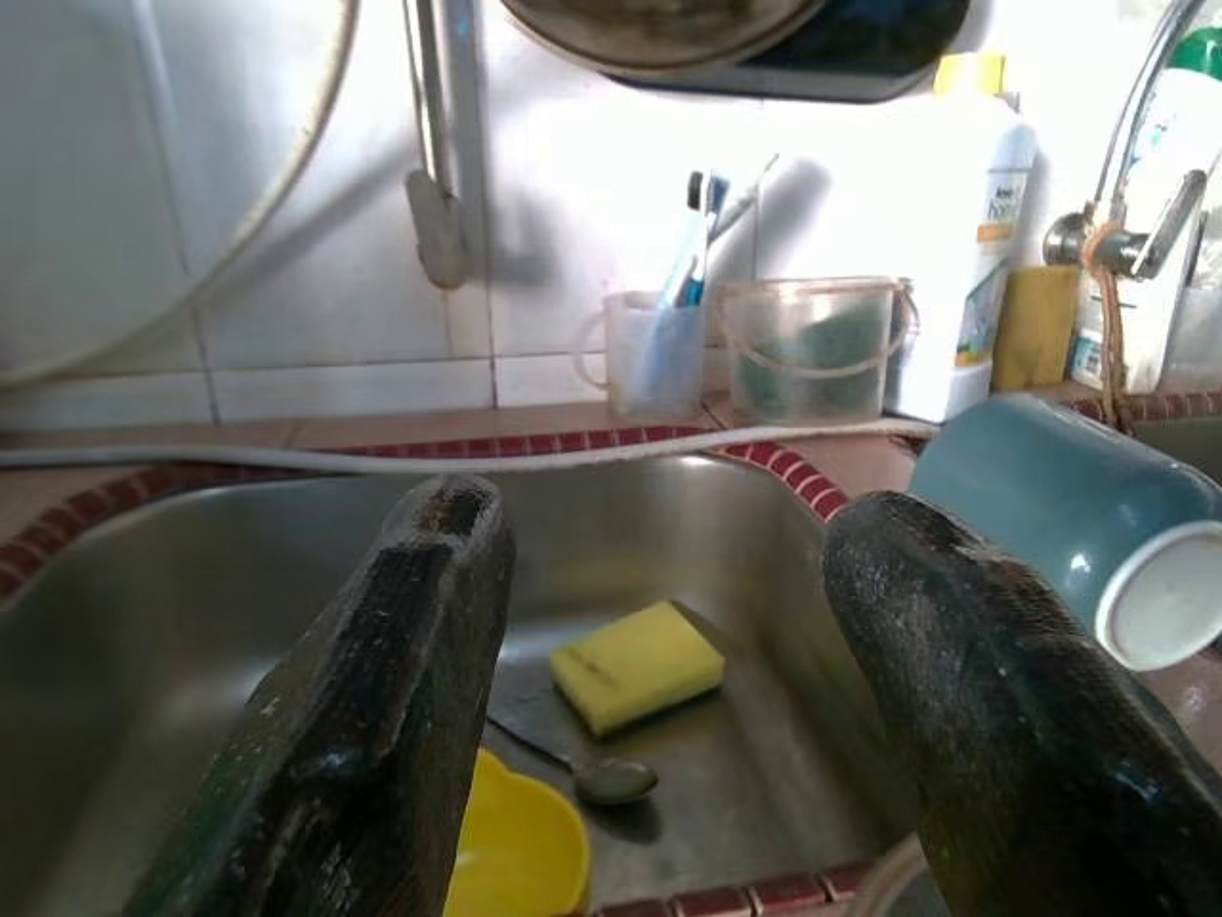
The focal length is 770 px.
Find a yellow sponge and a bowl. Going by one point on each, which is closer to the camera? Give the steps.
Yellow sponge: pixel (638, 667), depth ≈ 47.9 cm
Bowl: pixel (524, 845), depth ≈ 33.9 cm
Depths: 33.9 < 47.9
Answer: bowl
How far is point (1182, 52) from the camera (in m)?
0.509
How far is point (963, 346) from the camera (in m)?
0.494
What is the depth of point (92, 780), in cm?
37.4
